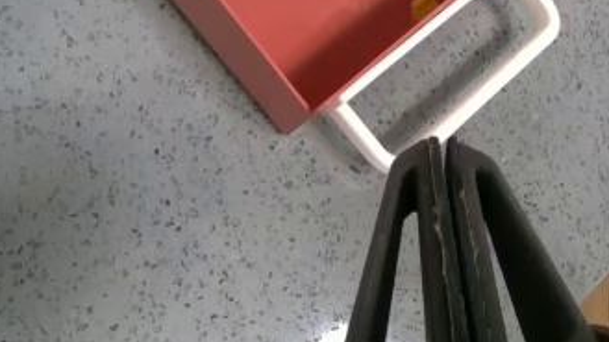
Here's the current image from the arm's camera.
Question: The spot at pixel 517,4: less than 80 centimeters from camera? Return a boolean.
Answer: True

Question: what depth is the spot at pixel 60,82 at
No need to be exact.
Answer: 31 centimeters

Question: What is the distance between the camera and the spot at pixel 534,257? No need to be exact.
Answer: 9 centimeters

Question: Tell me how far into the scene the spot at pixel 78,141 sits, measured from the camera. No need to be exact.
Answer: 31 centimeters

Question: Is distance camera to the spot at pixel 274,274 smaller than 50 centimeters? Return a boolean.
Answer: True

Question: Length of the straight line joining the spot at pixel 572,56 and the spot at pixel 274,274? No need to be exact.
Answer: 24 centimeters

Question: Less than 20 centimeters between the lens and the spot at pixel 524,195? Return a boolean.
Answer: False

Question: Estimate the distance from the camera to the spot at pixel 572,56. No need to be exact.
Answer: 38 centimeters

